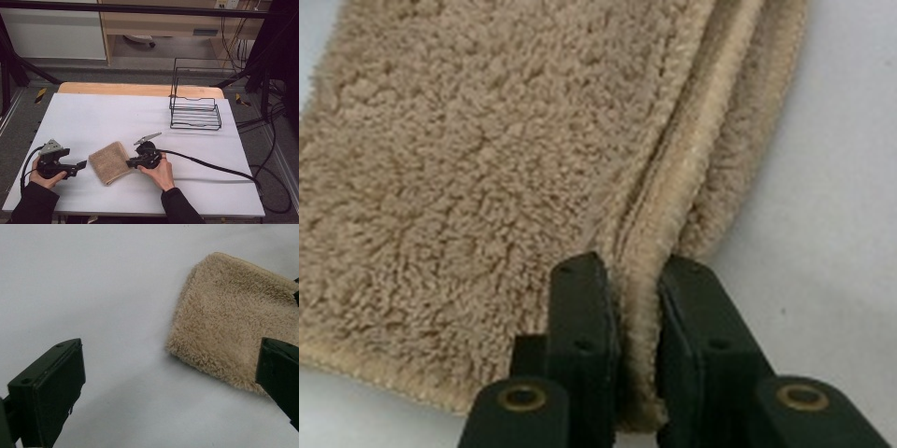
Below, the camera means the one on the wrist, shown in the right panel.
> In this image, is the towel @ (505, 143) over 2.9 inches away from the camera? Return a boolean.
True
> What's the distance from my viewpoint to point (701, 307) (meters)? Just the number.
0.080
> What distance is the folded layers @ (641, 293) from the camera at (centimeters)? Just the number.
9.1
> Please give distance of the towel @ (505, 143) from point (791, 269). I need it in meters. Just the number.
0.067
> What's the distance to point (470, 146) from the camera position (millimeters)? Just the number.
139
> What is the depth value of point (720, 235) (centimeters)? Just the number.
11.2
